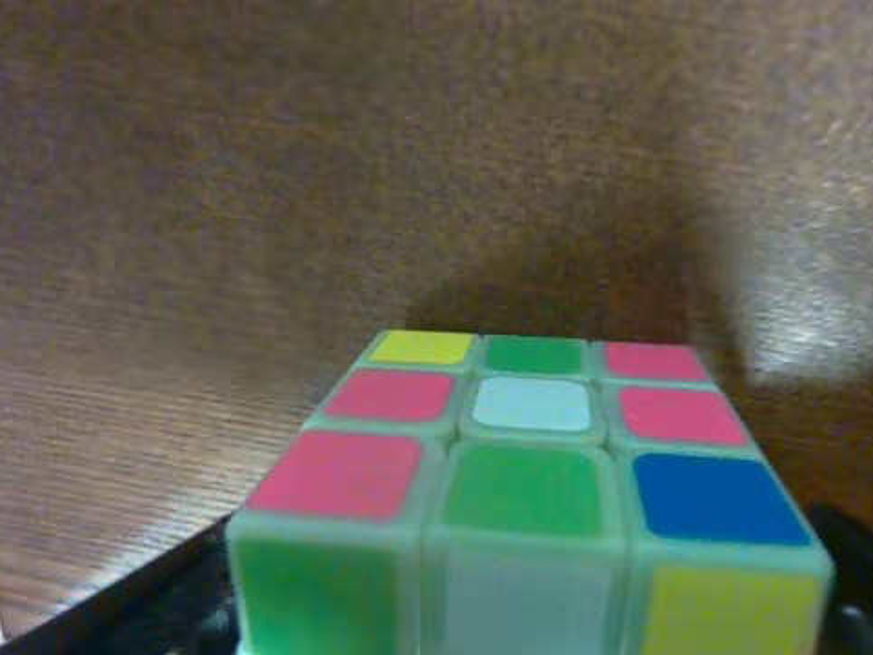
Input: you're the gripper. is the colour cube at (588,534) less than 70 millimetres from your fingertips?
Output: Yes
